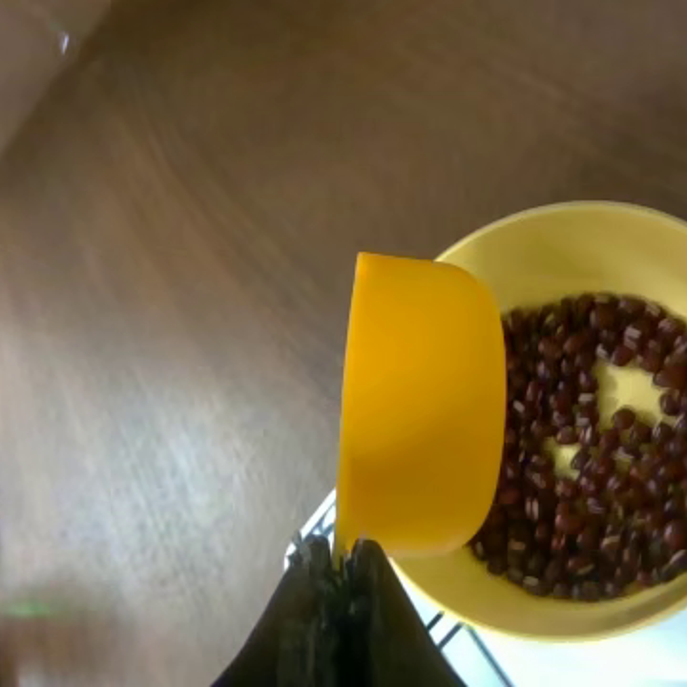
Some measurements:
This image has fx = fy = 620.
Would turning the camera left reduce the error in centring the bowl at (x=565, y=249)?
no

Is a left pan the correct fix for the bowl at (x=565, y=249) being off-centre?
no

